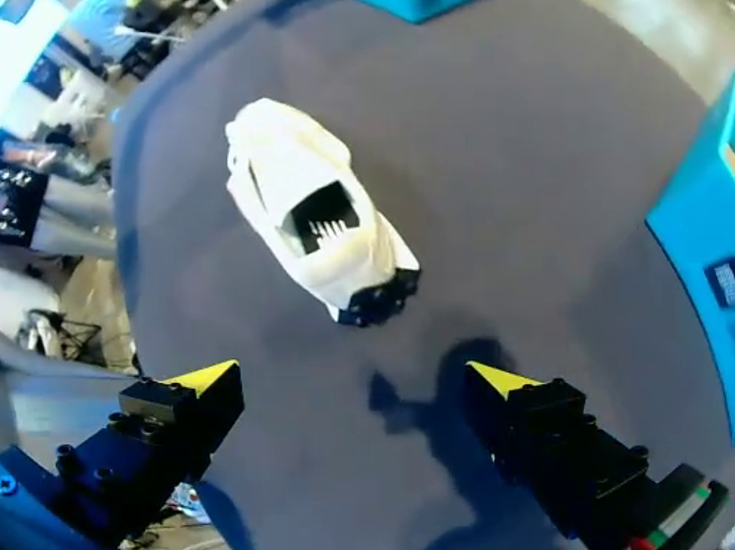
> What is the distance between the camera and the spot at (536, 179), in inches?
10.6 in
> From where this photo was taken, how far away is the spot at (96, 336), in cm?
155.0 cm
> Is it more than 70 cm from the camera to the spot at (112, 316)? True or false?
True
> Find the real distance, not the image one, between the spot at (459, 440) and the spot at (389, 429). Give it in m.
0.067 m
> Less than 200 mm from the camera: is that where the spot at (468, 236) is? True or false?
False
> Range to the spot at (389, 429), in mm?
263 mm
